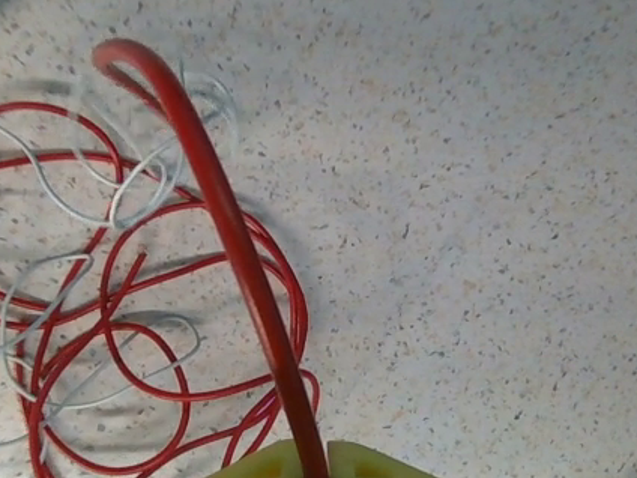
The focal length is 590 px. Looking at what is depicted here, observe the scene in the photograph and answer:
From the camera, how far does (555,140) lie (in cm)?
31.3

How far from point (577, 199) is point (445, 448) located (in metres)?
0.150

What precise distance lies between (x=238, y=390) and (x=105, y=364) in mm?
59

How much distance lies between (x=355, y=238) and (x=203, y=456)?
0.408 ft

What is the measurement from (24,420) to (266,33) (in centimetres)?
20.0

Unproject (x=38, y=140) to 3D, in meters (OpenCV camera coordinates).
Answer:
(-0.118, -0.041, 0.247)

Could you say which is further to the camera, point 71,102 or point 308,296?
point 308,296

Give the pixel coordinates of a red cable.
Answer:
(229, 250)

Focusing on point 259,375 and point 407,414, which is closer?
point 259,375

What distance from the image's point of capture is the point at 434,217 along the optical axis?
0.970 ft

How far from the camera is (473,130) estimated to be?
300 mm

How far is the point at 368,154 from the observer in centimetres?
28.5

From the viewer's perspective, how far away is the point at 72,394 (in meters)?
0.252

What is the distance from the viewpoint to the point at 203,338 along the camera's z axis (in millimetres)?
267

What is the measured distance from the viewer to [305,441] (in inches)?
2.94

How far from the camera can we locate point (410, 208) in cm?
29.2

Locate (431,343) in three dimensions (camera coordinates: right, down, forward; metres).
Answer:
(0.057, 0.053, 0.298)

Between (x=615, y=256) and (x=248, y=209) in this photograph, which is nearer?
(x=248, y=209)
